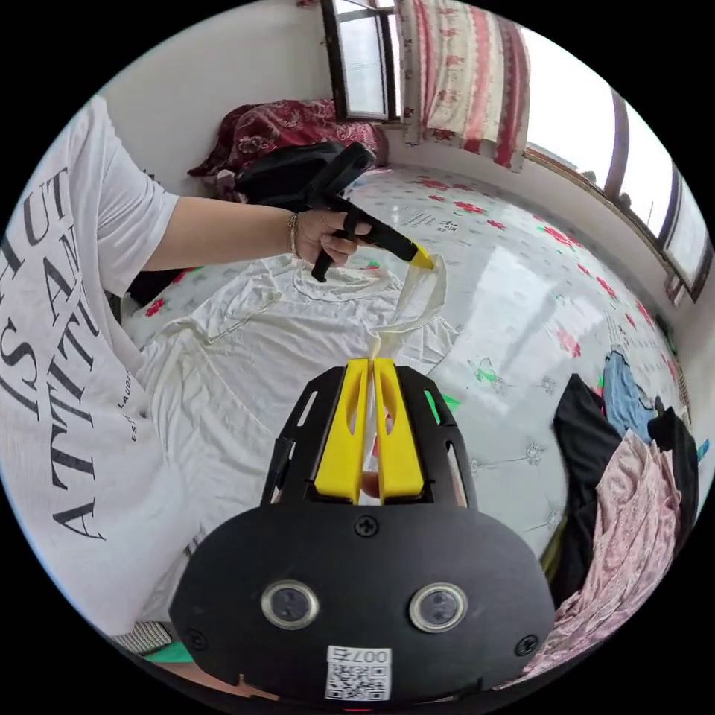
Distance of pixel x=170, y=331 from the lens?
Around 47.4 cm

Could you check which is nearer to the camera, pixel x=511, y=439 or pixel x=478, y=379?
Pixel x=511, y=439

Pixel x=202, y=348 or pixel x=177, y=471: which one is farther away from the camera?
Pixel x=202, y=348

